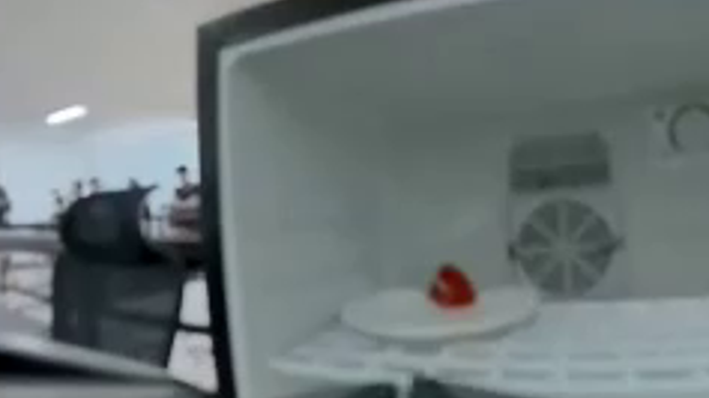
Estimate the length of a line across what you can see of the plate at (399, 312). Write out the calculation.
Actual size ~ 14.3 cm
Edge pixels: (342, 315), (533, 315)
Apparent size = 533 - 342 = 191 px
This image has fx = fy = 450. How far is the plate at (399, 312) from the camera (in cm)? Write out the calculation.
Distance = focal length * actual size / apparent size = 450 * 14.3 / 191 = 33.7 cm
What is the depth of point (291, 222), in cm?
31.2
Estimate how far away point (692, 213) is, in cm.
34.9
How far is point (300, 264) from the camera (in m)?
0.315
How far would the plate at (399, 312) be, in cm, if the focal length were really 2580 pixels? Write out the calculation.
Distance = focal length * actual size / apparent size = 2580 * 14.3 / 191 = 193.2 cm
